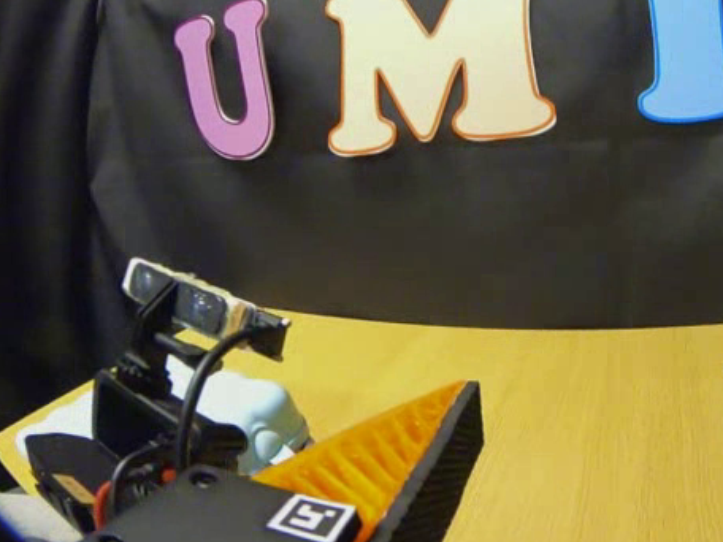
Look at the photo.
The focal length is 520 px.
Is pixel (281, 221) or pixel (609, 282) the nearer one?
pixel (609, 282)

Check whether the distance from the camera to pixel (636, 414) exceeds 300 mm.
yes

How do pixel (485, 130) and pixel (202, 94) compare, which is closer to the camera?
pixel (485, 130)

Camera-to-pixel (244, 190) range (mm)?
939

Checking: how far is pixel (473, 290) from my camera right now (mm)?
800

